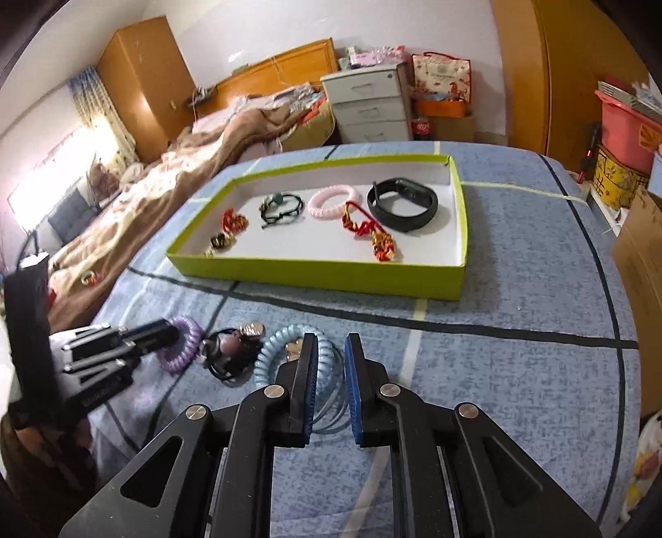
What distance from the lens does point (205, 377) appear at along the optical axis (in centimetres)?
15.8

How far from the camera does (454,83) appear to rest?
0.983m

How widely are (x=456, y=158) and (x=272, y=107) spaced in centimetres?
135.9

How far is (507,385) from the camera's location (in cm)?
10.3

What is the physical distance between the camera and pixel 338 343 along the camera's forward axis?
15.2cm

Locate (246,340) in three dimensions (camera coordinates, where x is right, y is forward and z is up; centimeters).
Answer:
(-5.6, 16.3, -4.2)

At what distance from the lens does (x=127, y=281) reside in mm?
284

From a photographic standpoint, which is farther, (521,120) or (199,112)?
(199,112)

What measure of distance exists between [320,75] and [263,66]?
0.487 meters

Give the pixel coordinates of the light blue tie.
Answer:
(278,348)

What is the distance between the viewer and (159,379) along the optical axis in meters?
0.166

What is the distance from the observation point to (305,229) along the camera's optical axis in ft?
0.773

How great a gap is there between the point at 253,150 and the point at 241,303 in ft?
2.523

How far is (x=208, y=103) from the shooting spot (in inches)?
67.03

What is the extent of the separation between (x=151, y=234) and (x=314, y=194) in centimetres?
53.6

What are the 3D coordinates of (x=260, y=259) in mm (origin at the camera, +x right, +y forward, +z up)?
(-48, 174, 13)

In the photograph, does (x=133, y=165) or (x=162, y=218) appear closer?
(x=162, y=218)

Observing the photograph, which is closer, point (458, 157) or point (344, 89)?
point (458, 157)
